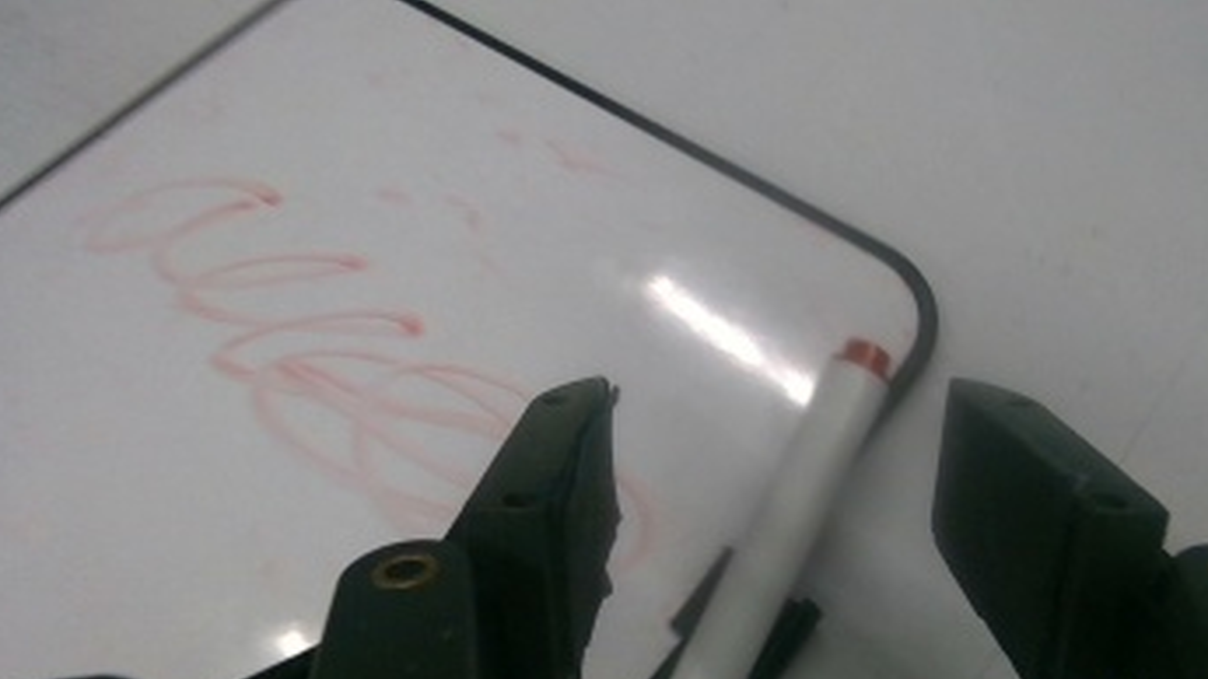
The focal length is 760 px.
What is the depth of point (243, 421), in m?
0.149
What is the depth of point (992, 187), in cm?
15.6
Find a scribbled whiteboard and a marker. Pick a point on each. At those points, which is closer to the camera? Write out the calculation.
Scribbled whiteboard: at (295, 225), depth ≈ 17.0 cm
Marker: at (782, 554), depth ≈ 12.3 cm
Compare the depths: 12.3 < 17.0
Closer: marker
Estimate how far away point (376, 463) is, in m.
0.142
